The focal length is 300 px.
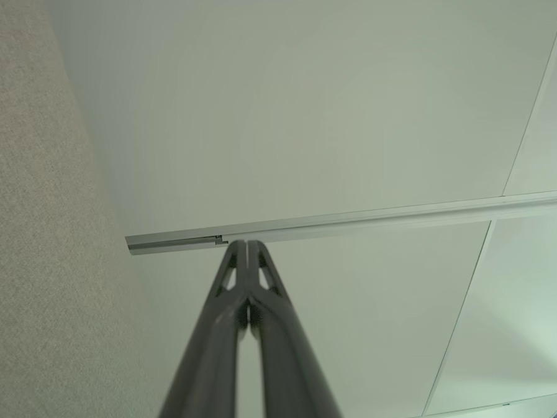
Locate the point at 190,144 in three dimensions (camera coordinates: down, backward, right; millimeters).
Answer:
(-144, -666, -192)

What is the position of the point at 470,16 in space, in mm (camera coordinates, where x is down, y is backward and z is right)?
(-398, -657, 396)

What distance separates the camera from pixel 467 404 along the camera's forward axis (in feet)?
4.63

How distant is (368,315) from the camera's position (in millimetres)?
1015

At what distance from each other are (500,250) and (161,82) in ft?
3.53

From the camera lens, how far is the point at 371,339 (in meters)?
1.07

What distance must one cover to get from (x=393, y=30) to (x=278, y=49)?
23.8 centimetres

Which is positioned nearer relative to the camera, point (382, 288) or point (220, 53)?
point (220, 53)

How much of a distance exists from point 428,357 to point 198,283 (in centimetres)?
95.7

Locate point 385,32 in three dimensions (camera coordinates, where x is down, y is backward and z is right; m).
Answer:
(-0.358, -0.643, 0.217)

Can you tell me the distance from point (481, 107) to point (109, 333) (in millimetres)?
884

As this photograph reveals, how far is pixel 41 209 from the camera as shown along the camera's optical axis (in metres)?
0.23

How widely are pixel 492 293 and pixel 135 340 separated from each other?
3.791 feet

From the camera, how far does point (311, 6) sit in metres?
0.60

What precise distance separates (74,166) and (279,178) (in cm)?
49.1

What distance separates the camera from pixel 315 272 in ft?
2.94

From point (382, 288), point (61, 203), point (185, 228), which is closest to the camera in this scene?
point (61, 203)

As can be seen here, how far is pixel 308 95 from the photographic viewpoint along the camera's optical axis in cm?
67.0

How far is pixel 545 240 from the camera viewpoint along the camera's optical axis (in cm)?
100.0

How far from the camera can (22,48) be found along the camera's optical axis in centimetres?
23.9

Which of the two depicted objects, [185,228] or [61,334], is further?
[185,228]

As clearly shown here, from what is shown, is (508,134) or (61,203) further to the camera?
(508,134)

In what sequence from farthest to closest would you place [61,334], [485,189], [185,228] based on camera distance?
[485,189]
[185,228]
[61,334]
